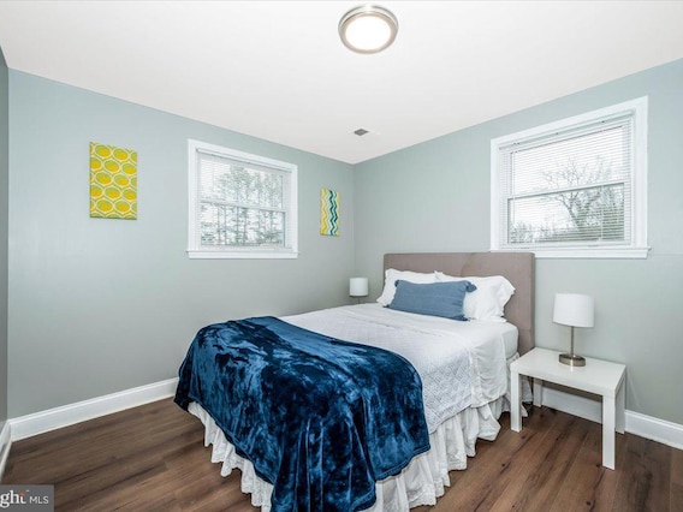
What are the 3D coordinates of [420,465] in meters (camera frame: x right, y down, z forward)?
(0.42, 1.11, 1.69)

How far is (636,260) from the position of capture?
2.26m

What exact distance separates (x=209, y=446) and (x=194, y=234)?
6.13 feet

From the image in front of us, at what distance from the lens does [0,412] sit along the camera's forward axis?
2174mm

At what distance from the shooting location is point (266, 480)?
147 centimetres

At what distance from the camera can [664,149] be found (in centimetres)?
215

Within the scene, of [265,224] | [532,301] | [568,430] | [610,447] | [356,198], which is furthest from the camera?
[356,198]

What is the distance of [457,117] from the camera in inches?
120

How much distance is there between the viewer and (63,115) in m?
2.60

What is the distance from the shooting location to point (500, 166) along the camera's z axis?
3053 millimetres

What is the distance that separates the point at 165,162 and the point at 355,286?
2.44 meters

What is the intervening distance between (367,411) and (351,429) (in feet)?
0.41

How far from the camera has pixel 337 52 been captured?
2142 millimetres

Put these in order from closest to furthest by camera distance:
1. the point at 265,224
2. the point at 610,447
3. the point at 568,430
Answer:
the point at 610,447 < the point at 568,430 < the point at 265,224

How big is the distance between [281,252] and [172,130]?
1625mm

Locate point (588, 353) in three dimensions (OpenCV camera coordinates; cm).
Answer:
(197, 78, 247)

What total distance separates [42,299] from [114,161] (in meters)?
1.20

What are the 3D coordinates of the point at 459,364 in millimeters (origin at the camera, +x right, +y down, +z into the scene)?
(761, 694, 2025)

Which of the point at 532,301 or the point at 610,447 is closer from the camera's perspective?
the point at 610,447

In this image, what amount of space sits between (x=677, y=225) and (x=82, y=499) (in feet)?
13.0

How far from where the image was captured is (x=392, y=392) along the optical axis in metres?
1.57

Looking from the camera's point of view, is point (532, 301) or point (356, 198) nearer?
point (532, 301)

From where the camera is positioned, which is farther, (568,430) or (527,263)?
(527,263)
